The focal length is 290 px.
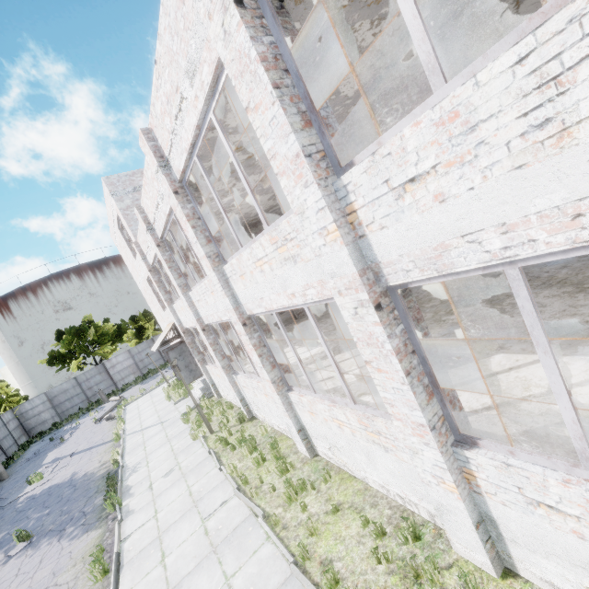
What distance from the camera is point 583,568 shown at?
2.97 m

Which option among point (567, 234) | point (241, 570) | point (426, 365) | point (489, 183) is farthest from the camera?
point (241, 570)

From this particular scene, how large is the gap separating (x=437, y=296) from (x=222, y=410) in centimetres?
1015

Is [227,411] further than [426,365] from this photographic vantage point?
Yes

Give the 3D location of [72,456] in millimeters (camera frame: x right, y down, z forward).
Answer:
(-13561, 9855, 17969)

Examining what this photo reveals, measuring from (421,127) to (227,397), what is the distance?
46.2 ft

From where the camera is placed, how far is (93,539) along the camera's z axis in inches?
344

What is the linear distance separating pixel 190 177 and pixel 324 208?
5133 mm

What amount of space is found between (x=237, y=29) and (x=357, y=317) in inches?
134

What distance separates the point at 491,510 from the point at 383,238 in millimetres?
3604

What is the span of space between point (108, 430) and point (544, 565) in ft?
76.4

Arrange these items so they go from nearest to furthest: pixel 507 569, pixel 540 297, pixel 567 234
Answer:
pixel 567 234 < pixel 507 569 < pixel 540 297

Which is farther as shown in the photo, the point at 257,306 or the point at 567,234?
the point at 257,306

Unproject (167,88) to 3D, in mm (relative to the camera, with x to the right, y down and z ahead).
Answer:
(-2258, -3670, 5254)

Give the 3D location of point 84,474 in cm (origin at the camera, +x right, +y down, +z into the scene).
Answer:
(-1008, 862, 1412)

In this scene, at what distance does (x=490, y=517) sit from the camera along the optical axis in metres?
3.70

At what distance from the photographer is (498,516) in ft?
11.8

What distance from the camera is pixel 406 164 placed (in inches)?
100

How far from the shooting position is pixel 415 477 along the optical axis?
4609 millimetres

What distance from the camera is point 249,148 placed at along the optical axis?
7.70 meters

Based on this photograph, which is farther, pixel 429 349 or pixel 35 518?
pixel 35 518

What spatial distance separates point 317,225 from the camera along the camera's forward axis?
137 inches

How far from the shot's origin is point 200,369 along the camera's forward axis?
16.5m
